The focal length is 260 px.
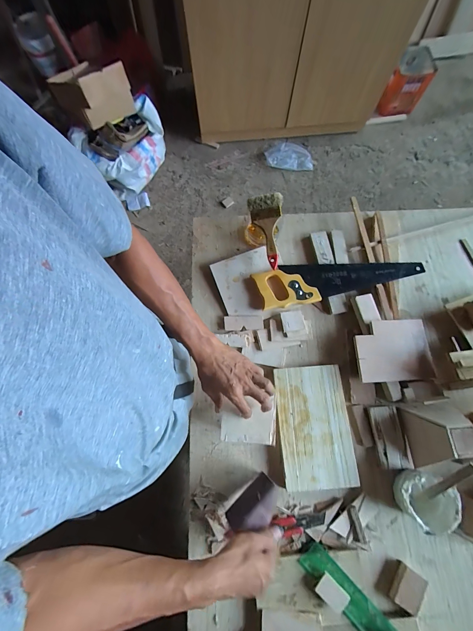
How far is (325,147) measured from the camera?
1.893 m

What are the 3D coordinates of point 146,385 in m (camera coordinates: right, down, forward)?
(-0.115, 0.089, 0.333)

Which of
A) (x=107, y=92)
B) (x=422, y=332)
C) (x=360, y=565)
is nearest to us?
(x=360, y=565)

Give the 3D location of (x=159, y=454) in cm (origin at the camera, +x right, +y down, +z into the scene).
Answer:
(-12.2, 21.9, 41.2)

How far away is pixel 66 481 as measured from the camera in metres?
0.204

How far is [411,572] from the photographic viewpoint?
1.557 feet

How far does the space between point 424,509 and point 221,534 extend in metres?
0.383

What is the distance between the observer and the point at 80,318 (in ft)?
0.686

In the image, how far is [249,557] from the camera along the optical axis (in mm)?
375

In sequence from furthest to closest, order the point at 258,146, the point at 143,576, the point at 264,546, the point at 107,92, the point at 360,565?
1. the point at 258,146
2. the point at 107,92
3. the point at 360,565
4. the point at 264,546
5. the point at 143,576

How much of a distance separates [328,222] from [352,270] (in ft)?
0.502

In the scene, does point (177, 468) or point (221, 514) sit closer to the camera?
point (221, 514)

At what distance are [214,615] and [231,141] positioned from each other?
222.0 cm

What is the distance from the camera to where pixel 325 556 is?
1.553 feet

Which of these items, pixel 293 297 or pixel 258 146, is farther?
pixel 258 146

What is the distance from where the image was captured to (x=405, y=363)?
57.4cm

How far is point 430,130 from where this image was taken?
2001 mm

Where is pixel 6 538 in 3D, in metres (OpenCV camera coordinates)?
(-0.145, 0.140, 0.165)

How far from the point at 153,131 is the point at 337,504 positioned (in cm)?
187.0

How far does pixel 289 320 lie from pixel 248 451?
0.295m

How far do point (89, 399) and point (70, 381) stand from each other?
36 mm

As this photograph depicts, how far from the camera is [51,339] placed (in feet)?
0.618

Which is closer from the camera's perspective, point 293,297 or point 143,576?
point 143,576
